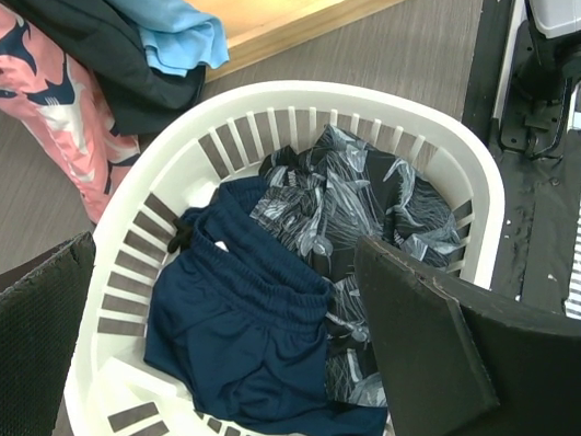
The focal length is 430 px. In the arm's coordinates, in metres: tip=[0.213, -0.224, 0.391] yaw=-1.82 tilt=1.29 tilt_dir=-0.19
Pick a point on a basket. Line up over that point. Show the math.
Basket: at (124, 405)
Going straight down, the gripper lands at: (290, 326)
Gap right in the image ≈ -0.156 m
Gap up in the image ≈ -0.071 m
Image right, in the arm's axes = (cos(yaw), sin(yaw)) = (cos(-1.82), sin(-1.82)) = (-0.247, -0.969)
Image up, in the arm's axes = (-sin(yaw), cos(yaw)) = (0.969, -0.247)
Move = gap right * image right + gap up * image up = -0.156 * (-0.247, -0.969) + (-0.071) * (0.969, -0.247) = (-0.030, 0.169) m
New position = tip + move = (0.213, -0.224) + (-0.030, 0.169) = (0.183, -0.055) m
Distance to move = sqrt((-0.030)^2 + 0.169^2) = 0.172 m
Lined up to begin with (within 0.02 m)? 0.172 >= 0.02, so no
